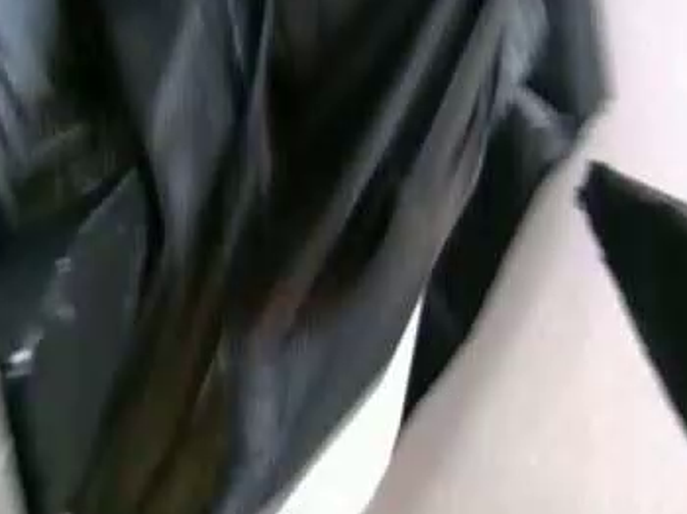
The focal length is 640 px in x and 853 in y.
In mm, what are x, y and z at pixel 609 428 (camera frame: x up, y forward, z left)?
(-87, 456, -181)

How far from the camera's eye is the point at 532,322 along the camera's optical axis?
1.576 ft

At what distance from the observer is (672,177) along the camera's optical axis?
444 mm

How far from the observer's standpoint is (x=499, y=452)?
19.13 inches

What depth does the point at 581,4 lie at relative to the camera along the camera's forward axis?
0.420m

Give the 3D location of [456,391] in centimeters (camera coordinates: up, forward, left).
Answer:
(-7.6, 50.1, -8.5)

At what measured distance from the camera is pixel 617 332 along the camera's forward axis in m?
0.455

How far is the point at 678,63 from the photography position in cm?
44.6

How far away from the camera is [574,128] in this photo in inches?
15.81

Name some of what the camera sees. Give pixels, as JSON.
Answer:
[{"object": "garbage bag", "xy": [209, 146]}]

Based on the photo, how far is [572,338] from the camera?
468 mm
